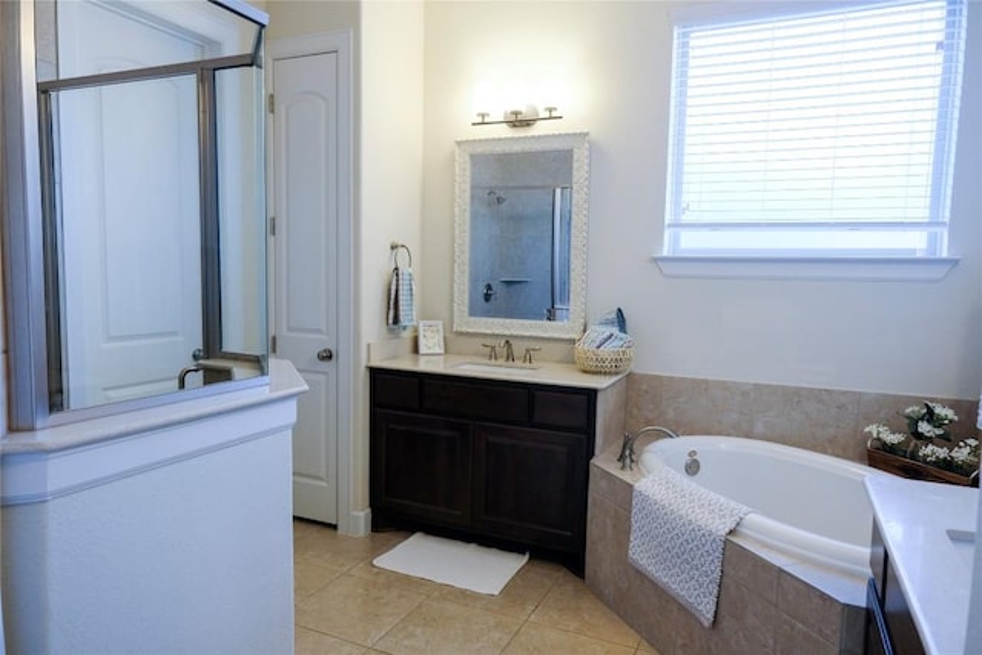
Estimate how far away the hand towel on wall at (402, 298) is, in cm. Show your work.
Opposite edges: (401, 267), (401, 328)
Physical size ≈ 31.3 cm
Apparent size = 328 − 267 = 61 px
Focal length ≈ 630 px
Distance = focal length × physical size ÷ apparent size = 630 × 31.3 ÷ 61 = 323.3 cm
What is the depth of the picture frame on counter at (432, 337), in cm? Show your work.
Opposite edges: (431, 320), (431, 355)
Physical size ≈ 19.4 cm
Apparent size = 355 − 320 = 35 px
Distance = focal length × physical size ÷ apparent size = 630 × 19.4 ÷ 35 = 349.2 cm
